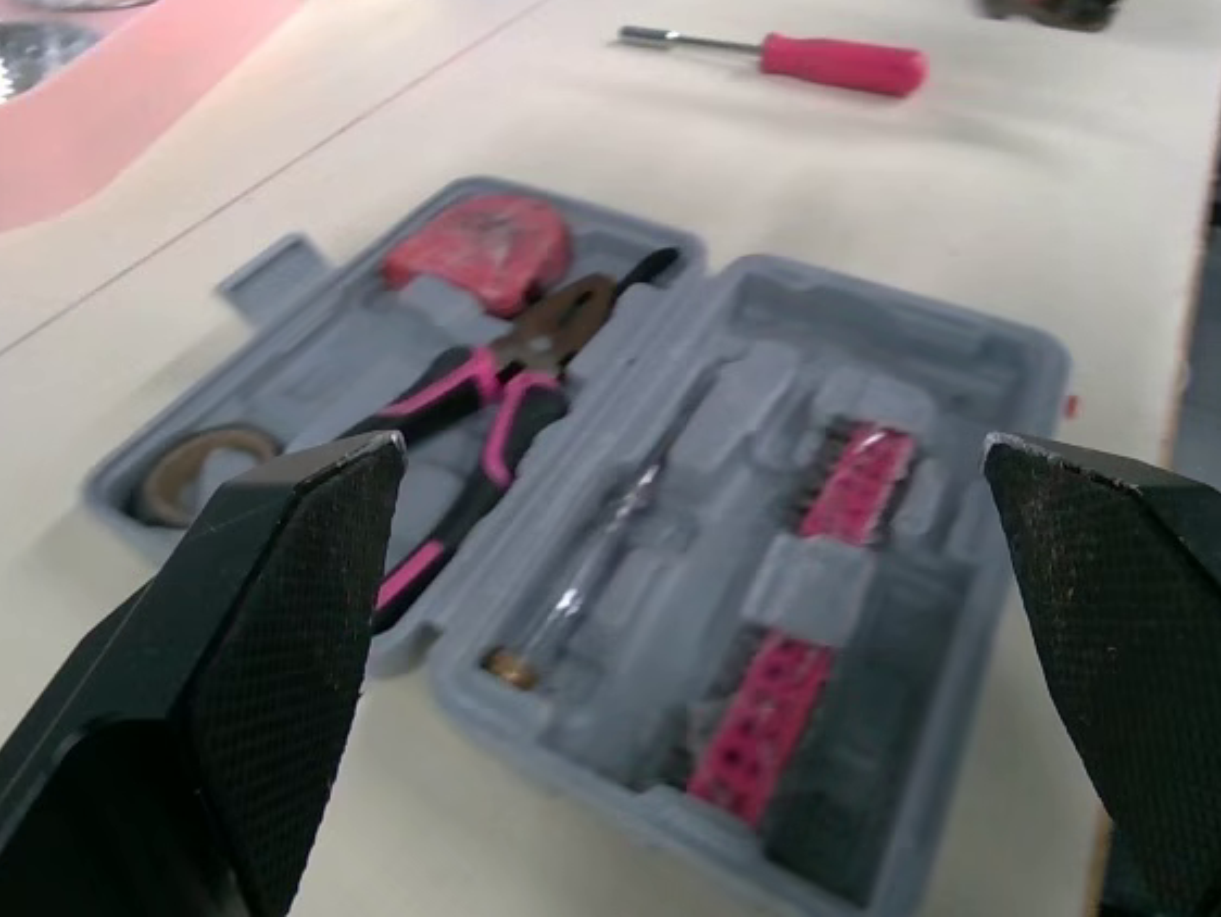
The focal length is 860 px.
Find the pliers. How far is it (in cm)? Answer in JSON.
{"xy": [513, 372], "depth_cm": 28.8}
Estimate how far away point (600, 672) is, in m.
0.212
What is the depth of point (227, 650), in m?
0.060
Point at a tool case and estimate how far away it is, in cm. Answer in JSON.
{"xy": [759, 357], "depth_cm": 28.6}
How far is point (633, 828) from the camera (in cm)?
18.0
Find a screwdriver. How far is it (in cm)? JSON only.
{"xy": [841, 64], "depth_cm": 44.7}
